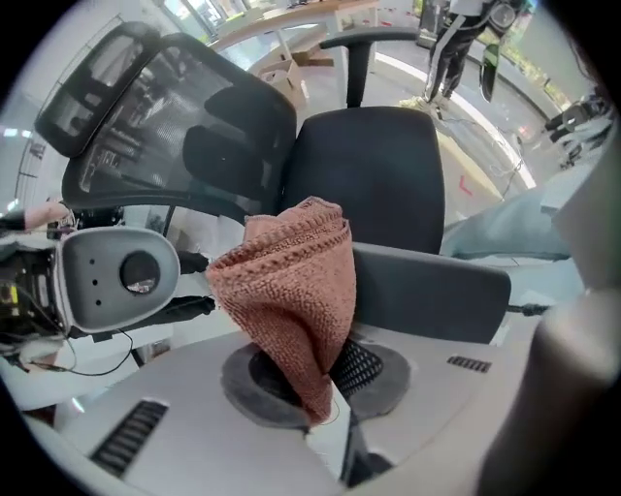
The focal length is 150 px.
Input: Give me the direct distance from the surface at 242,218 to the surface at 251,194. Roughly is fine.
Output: 0.08 m
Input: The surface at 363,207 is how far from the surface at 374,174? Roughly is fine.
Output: 0.10 m
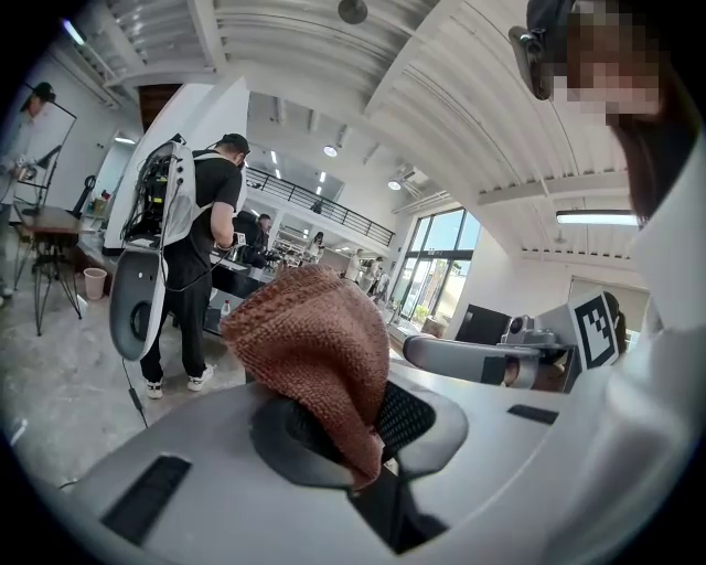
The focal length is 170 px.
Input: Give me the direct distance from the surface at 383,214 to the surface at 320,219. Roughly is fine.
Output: 2.63 m
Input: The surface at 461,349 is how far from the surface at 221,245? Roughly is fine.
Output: 0.97 m
